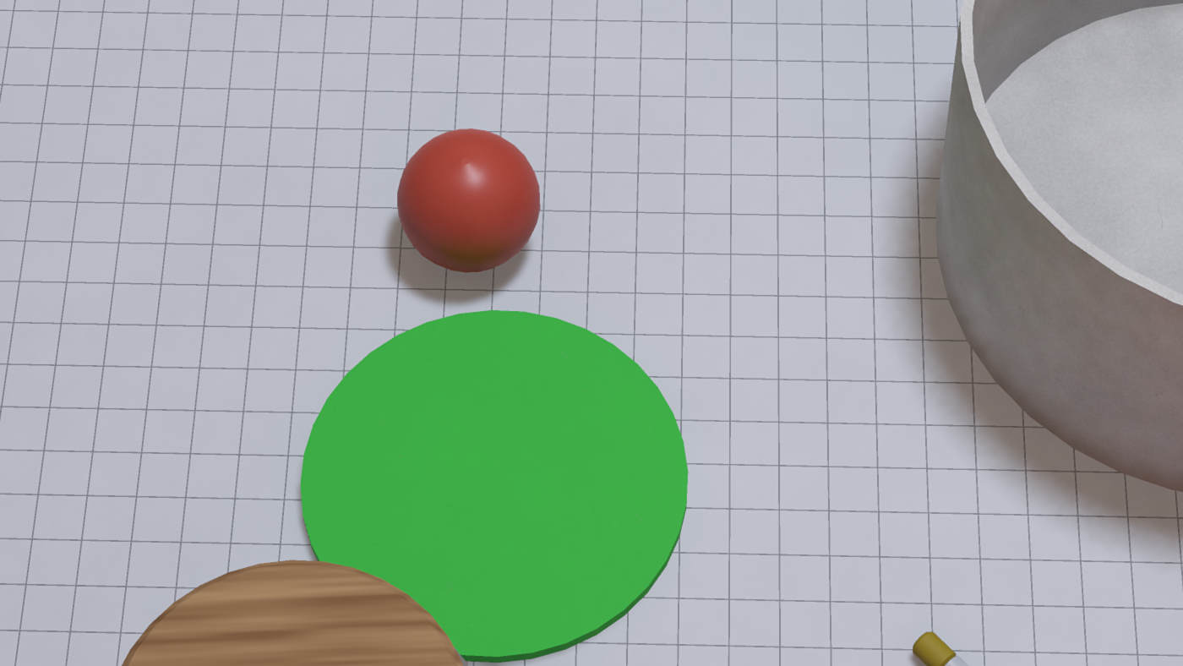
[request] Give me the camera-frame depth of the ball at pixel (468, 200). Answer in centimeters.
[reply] approximately 79.6 cm
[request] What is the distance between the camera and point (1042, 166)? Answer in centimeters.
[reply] approximately 83.9 cm
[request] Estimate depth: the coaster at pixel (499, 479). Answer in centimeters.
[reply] approximately 79.1 cm
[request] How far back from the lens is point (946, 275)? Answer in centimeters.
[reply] approximately 81.8 cm
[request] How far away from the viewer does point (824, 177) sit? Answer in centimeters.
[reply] approximately 84.3 cm
